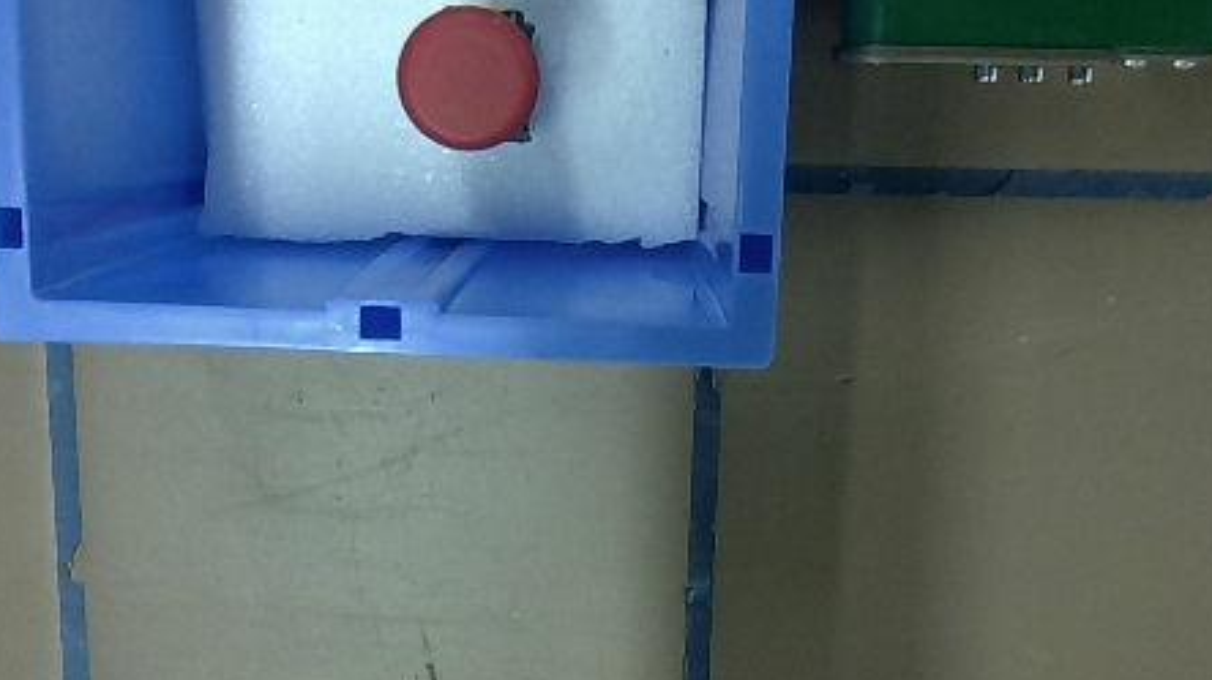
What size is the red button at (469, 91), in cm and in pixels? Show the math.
Physical size ≈ 3.7 cm
Edges: (469, 6), (469, 148)
Apparent size = 148 − 6 = 142 px
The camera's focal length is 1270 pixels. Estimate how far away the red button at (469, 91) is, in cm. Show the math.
Depth = focal length × physical size / apparent size = 1270 × 3.7 / 142 = 33.1 cm
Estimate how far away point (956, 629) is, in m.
0.485
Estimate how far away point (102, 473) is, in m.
0.474
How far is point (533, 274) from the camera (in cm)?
38.1
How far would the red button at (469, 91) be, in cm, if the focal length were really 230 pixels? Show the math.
Depth = focal length × physical size / apparent size = 230 × 3.7 / 142 = 6.0 cm
